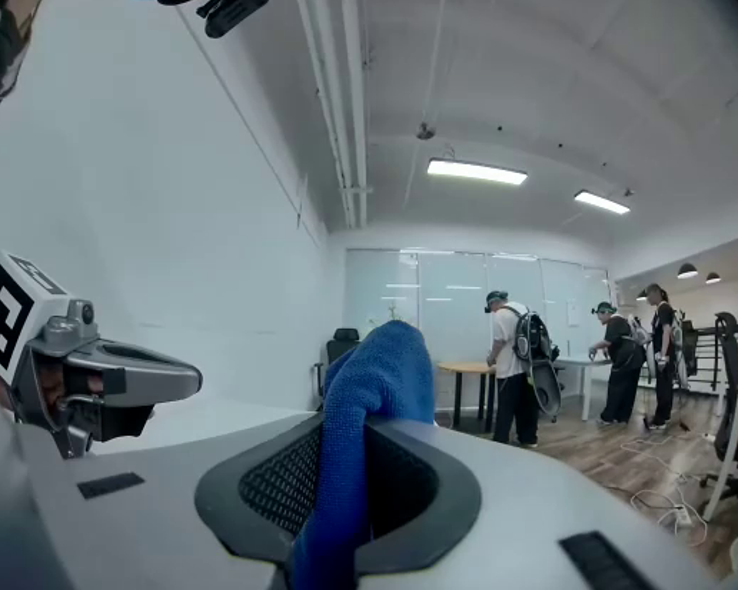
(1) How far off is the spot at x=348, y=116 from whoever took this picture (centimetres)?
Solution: 154.1
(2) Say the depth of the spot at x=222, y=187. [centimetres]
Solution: 82.8
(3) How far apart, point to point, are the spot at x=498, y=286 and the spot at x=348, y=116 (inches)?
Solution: 119.8
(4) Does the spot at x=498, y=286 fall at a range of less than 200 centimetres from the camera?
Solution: No
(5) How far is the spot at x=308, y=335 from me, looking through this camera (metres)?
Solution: 2.170
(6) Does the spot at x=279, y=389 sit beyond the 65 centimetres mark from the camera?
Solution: Yes
